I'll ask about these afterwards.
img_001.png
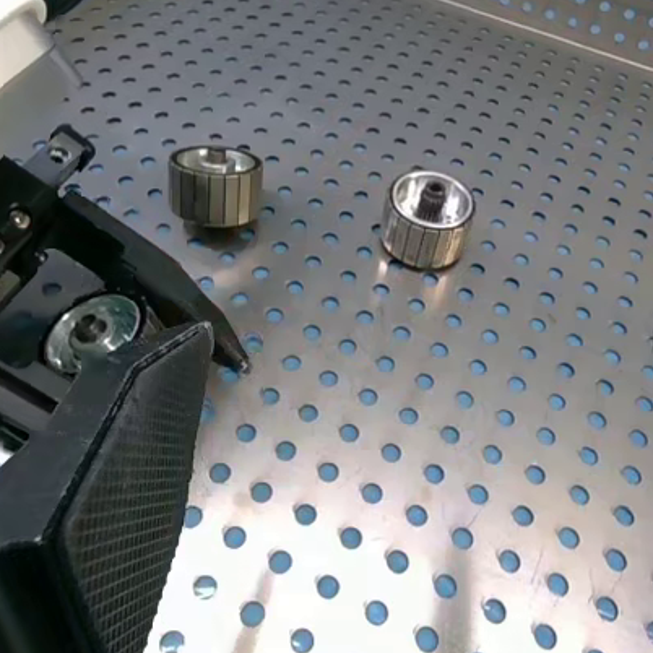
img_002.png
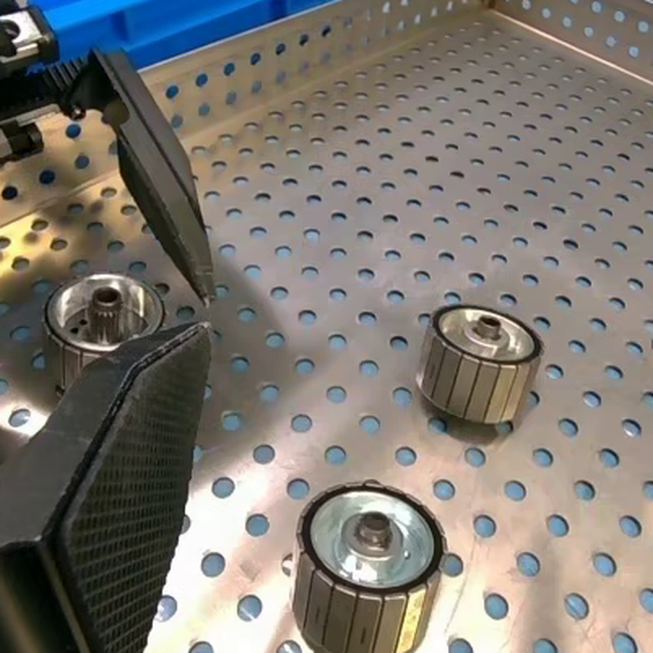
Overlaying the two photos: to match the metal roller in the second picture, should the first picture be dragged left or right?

right

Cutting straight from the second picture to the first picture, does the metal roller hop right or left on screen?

left

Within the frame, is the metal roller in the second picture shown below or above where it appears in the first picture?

below

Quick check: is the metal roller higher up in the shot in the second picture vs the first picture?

no

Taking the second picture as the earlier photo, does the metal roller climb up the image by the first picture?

yes

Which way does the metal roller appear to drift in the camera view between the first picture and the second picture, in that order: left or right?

right

